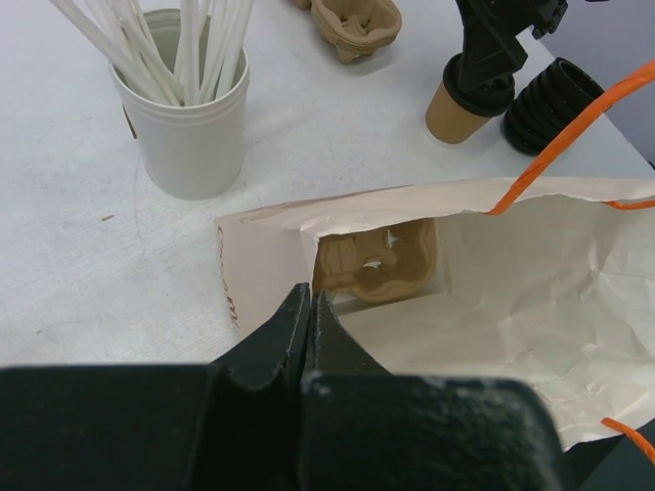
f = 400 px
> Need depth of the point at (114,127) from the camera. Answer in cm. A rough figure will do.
45 centimeters
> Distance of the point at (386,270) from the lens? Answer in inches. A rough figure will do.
15 inches
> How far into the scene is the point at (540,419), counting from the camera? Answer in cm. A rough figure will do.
3 centimeters
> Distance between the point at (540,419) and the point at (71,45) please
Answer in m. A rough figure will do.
0.60 meters
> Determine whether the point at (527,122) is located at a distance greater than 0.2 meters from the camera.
yes
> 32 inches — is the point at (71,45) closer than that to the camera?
yes
